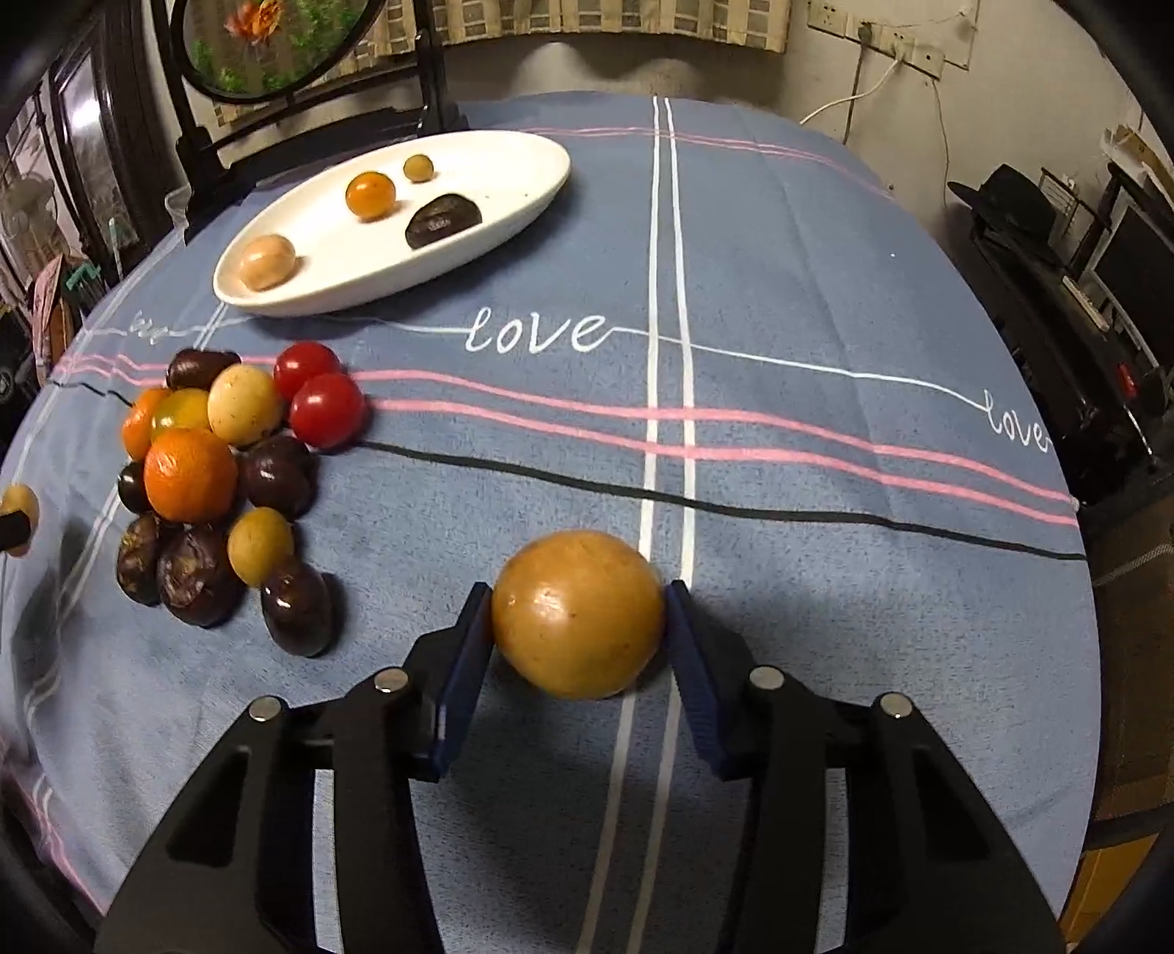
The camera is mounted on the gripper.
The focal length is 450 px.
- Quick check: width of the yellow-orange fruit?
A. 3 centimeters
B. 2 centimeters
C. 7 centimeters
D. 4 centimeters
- D. 4 centimeters
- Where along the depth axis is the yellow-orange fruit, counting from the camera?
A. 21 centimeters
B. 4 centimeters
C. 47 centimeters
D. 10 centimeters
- D. 10 centimeters
